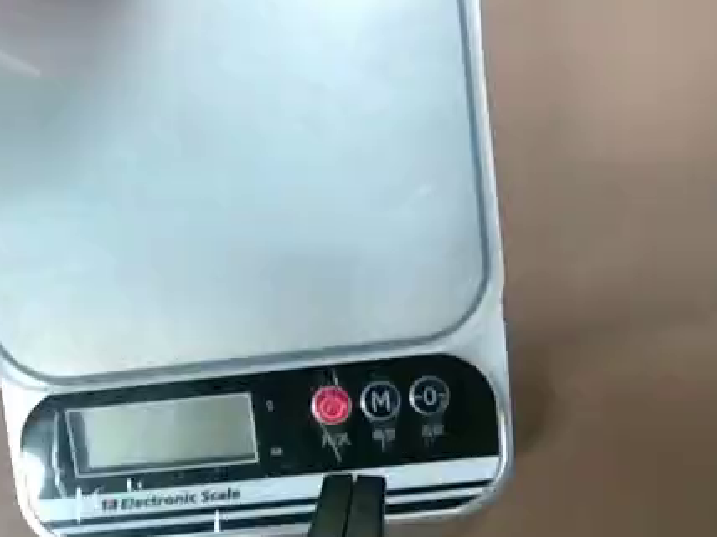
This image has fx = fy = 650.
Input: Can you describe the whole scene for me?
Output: An electronic device with a large, smooth silvery plate sits on a plain brown surface. Its front panel has a small display and a row of round controls. Dark gripper fingertips reach in from the bottom edge of the view.
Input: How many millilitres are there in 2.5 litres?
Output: There are 2,500 millilitres in 2.5 litres.
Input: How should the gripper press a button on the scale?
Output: Gently, with closed fingertips, straight down.
Input: Work out how far the spot at pixel 557,517 is from the red button seen at 329,404.
Output: roughly 90 millimetres
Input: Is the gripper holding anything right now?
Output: No, nothing visible.
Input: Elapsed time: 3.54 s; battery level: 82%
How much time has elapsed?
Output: The elapsed time is 3.54 s.
